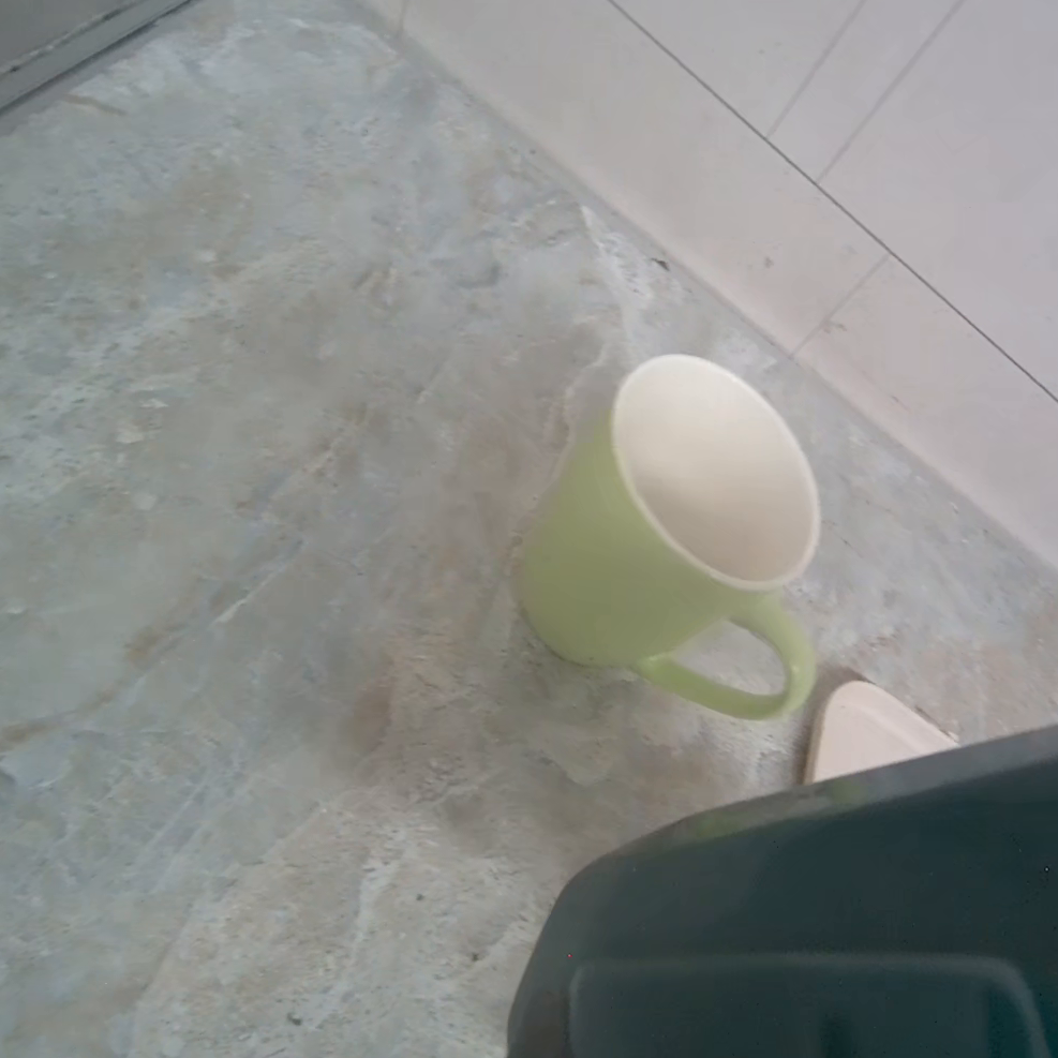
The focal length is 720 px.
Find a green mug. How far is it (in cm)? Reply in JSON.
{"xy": [636, 533], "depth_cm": 22.1}
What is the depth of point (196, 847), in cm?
21.7
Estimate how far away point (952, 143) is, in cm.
40.2
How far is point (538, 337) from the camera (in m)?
0.363
